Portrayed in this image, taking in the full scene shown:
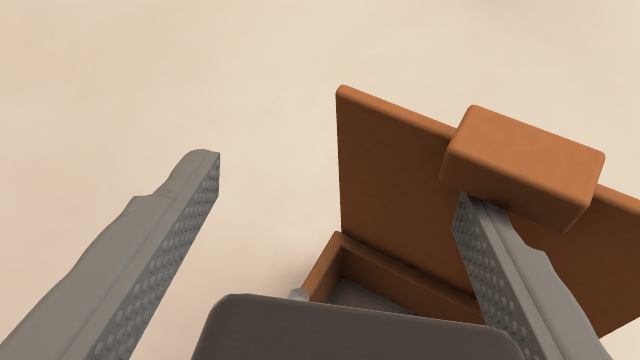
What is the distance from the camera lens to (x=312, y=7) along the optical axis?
0.45m

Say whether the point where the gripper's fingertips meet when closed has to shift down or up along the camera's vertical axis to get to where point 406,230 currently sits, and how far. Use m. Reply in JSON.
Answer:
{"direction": "down", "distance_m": 0.021}

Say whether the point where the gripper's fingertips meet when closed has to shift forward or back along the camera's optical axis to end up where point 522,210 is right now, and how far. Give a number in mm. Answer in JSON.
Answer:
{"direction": "back", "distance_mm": 25}

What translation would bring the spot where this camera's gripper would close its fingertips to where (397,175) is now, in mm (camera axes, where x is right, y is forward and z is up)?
(25, 31, 5)

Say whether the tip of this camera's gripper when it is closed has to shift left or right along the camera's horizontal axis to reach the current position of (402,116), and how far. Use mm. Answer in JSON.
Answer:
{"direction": "right", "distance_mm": 22}

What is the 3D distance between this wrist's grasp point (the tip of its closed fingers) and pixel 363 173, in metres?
0.05

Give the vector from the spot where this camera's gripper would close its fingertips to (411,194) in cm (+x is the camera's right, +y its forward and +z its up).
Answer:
(3.2, 3.8, -0.3)

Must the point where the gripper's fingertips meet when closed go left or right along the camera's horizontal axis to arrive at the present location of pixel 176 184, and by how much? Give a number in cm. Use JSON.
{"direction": "left", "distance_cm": 4.6}

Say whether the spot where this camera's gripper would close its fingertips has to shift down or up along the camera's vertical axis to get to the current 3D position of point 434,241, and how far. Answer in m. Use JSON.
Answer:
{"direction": "down", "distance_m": 0.025}

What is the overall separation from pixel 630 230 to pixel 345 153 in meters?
0.10

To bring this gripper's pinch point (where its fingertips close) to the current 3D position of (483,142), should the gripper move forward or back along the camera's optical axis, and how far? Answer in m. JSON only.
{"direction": "back", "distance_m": 0.028}

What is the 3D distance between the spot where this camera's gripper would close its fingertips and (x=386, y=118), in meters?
0.03

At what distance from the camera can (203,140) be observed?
37.9 cm

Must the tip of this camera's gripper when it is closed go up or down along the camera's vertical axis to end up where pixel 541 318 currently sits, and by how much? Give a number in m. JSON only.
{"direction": "down", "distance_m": 0.026}

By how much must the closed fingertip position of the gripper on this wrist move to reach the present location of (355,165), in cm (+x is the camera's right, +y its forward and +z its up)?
(0.9, 4.3, 1.0)

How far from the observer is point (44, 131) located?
392mm

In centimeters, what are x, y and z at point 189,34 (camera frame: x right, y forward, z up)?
(-11.6, 43.9, 13.0)

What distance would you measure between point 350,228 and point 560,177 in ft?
0.48

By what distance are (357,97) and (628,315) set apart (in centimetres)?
13.7

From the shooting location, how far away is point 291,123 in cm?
38.2
